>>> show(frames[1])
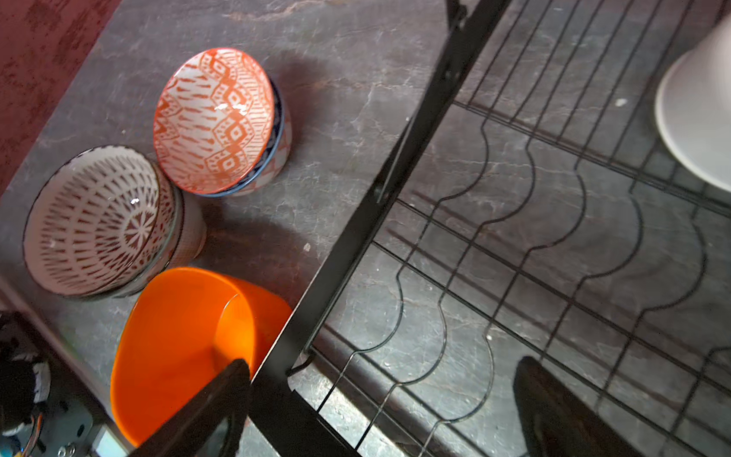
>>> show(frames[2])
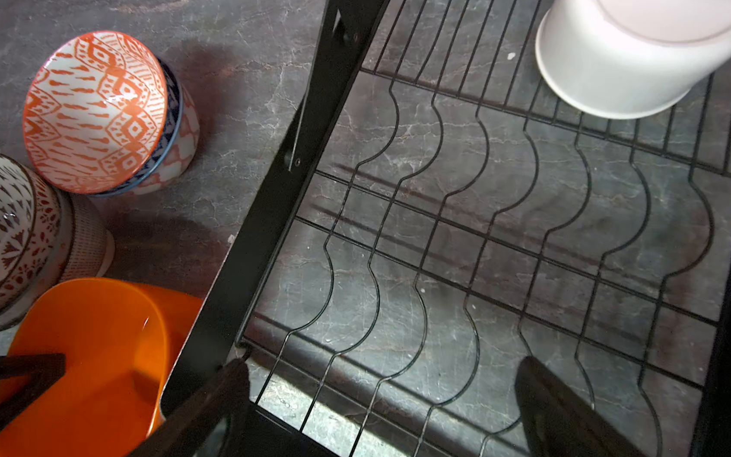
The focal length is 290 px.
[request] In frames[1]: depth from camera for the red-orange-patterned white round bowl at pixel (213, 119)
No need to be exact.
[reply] 288 millimeters
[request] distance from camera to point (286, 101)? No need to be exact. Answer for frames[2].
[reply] 273 millimeters
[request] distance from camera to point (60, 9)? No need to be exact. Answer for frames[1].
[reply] 442 millimeters
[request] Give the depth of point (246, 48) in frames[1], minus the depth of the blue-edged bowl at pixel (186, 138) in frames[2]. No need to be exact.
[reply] 114 millimeters
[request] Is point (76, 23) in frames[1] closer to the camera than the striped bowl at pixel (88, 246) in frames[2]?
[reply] no
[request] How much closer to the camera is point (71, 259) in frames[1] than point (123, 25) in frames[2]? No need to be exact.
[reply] 74 millimeters
